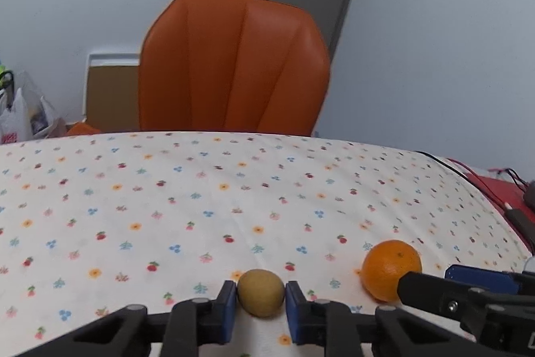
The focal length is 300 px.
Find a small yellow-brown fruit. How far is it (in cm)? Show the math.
Pixel: (260, 301)
Edges: (256, 317), (263, 269)
Size in the image = √((263 - 256)² + (317 - 269)²) = 49 px
Physical size ≈ 2.7 cm
Depth = focal length · physical size / size in the image = 300 · 2.7 / 49 = 16.5 cm
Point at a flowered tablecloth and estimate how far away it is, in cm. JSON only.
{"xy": [185, 206], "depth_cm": 22.4}
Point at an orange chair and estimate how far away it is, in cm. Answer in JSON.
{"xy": [234, 66], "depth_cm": 73.3}
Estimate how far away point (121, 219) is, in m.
0.20
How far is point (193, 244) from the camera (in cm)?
19.8
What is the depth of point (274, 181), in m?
0.27
